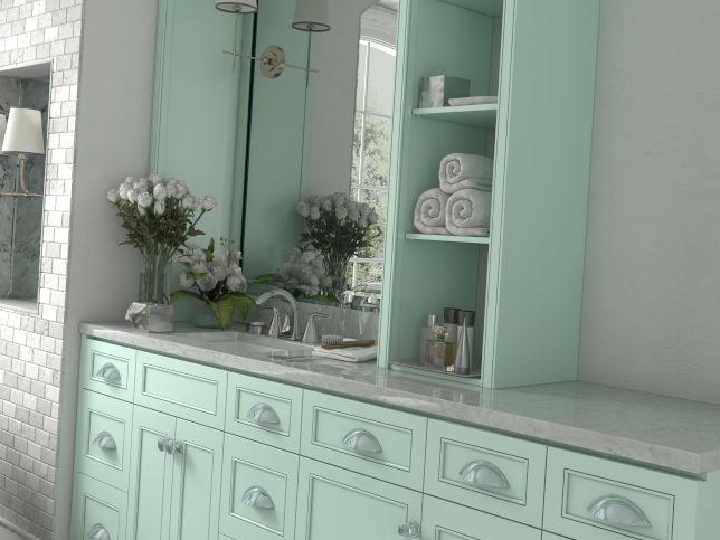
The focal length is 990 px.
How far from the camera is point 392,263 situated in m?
3.28

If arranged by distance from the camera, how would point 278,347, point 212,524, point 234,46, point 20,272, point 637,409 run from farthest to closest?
point 20,272
point 234,46
point 278,347
point 212,524
point 637,409

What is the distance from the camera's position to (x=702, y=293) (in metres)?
2.96

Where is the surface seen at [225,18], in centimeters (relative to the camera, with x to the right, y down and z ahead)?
(-62, -116, 454)

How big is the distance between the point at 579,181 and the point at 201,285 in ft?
5.69

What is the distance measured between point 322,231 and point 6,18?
1872mm

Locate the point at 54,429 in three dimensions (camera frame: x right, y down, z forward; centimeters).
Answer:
(-128, 67, 420)

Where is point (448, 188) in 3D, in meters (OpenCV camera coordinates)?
(0.29, -0.26, 3.18)

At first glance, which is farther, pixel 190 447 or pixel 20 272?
pixel 20 272

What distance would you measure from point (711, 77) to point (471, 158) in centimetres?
76

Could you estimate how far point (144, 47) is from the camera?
4331mm

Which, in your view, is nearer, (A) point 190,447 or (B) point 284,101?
(A) point 190,447

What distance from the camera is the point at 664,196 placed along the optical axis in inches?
120

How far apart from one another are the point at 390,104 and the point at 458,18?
0.58 m

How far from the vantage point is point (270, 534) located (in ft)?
10.7

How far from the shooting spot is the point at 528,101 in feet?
9.83

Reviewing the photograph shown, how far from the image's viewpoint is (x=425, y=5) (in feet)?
10.8

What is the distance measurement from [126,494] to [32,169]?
177 centimetres

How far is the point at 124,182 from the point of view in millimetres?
4086

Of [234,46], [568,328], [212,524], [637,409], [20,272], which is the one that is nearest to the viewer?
[637,409]

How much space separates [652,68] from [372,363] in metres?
1.33

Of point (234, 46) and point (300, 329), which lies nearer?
point (300, 329)

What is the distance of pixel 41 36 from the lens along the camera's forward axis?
438cm
